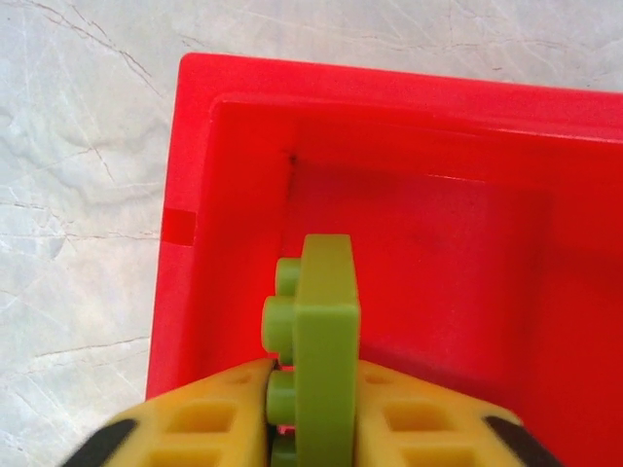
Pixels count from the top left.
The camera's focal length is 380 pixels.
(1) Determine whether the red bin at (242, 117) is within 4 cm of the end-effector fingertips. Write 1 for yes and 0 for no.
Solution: 0
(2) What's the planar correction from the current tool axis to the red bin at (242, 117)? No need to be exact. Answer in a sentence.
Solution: To center the red bin at (242, 117) on the tool axis, the gripper moves 0.01 m left and 0.06 m up.
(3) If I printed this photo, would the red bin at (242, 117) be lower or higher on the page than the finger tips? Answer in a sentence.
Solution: The red bin at (242, 117) is higher in the photo.
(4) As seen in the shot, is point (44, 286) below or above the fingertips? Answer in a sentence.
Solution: In the shot, point (44, 286) is above the fingertips.
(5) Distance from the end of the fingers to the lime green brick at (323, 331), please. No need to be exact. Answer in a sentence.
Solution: The lime green brick at (323, 331) lies roughly 0.04 m from the fingertips.
